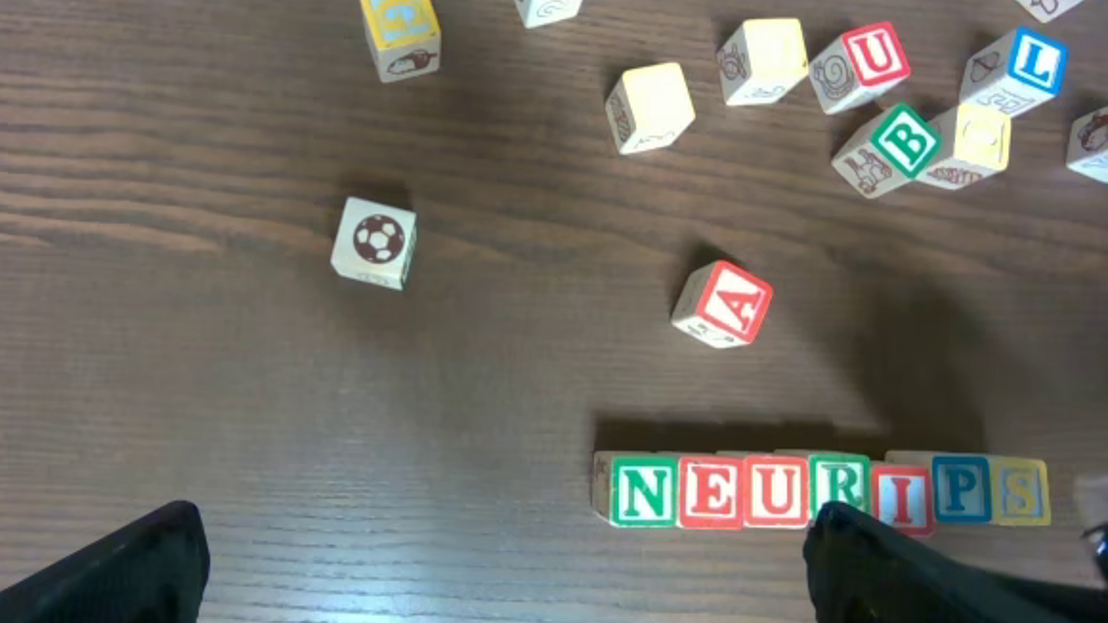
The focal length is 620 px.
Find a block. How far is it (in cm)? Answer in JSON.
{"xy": [761, 54], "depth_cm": 29.8}
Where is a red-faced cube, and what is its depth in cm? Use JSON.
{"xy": [719, 312], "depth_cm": 27.7}
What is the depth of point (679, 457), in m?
0.27
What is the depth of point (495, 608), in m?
0.28
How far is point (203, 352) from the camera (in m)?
0.28
